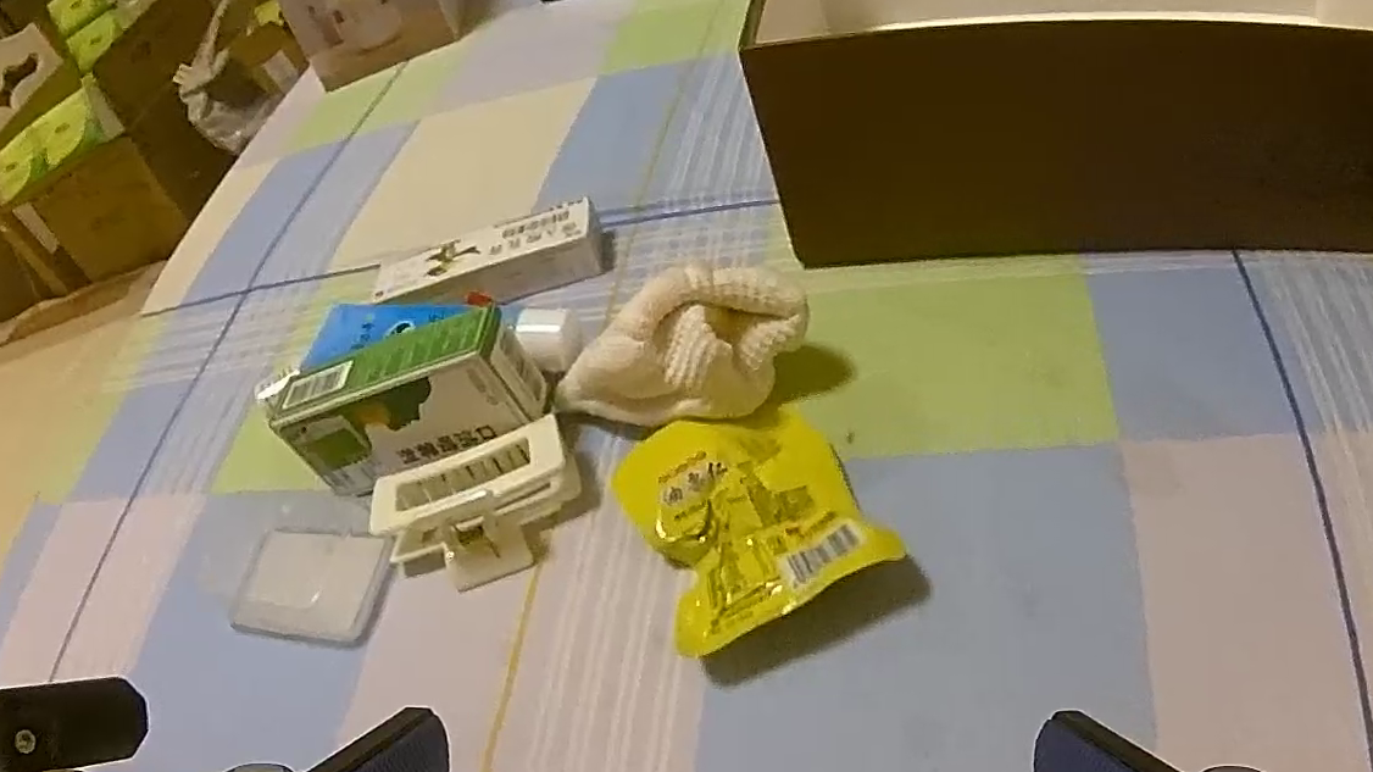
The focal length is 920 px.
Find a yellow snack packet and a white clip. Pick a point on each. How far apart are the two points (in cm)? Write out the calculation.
Yellow snack packet: at (752, 500), depth ≈ 32.0 cm
White clip: at (468, 506), depth ≈ 33.6 cm
Difference across the image ≈ 10.7 cm
Depth difference = 33.6 - 32.0 = 1.6 cm
Distance = sqrt(difference across the image^2 + depth difference^2) = sqrt(10.7^2 + 1.6^2) = 10.8 cm
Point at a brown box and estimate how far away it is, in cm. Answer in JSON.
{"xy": [1017, 55], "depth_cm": 30.7}
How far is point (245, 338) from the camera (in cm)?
51.3
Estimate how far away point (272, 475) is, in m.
0.426
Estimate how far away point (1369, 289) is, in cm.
33.3
